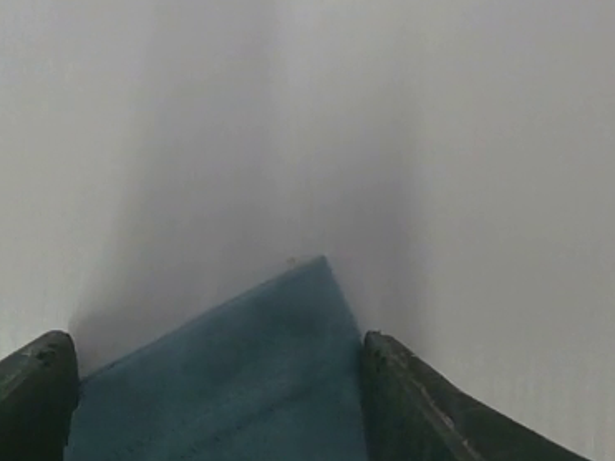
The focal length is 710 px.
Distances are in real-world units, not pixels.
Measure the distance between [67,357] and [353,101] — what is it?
8.1 centimetres

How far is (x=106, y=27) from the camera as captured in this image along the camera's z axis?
0.154 m

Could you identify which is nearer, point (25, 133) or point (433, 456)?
point (433, 456)

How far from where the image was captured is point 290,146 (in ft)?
0.512

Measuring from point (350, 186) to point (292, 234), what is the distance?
1.6 cm

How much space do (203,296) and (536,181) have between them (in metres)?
0.077

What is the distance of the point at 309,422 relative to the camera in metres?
0.151

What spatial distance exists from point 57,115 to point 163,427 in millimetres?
72

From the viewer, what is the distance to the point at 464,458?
82 millimetres

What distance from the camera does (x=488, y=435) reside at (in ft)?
0.299

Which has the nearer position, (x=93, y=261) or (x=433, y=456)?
(x=433, y=456)

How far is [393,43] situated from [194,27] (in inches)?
1.72

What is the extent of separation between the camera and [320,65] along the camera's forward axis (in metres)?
0.158

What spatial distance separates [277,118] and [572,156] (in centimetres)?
6.5

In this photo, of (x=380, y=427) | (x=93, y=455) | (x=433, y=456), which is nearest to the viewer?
(x=433, y=456)

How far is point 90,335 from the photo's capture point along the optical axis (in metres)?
0.149

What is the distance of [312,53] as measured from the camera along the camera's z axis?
158 millimetres

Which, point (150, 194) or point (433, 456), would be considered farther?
point (150, 194)

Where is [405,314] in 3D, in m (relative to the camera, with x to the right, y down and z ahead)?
(0.021, 0.018, 0.156)

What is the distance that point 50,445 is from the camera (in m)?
0.118

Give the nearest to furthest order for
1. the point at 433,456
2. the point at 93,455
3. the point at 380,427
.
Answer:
the point at 433,456, the point at 380,427, the point at 93,455

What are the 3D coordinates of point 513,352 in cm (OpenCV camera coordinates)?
(4.4, 2.7, 15.8)

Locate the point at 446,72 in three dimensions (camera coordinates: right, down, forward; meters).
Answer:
(0.030, -0.034, 0.161)
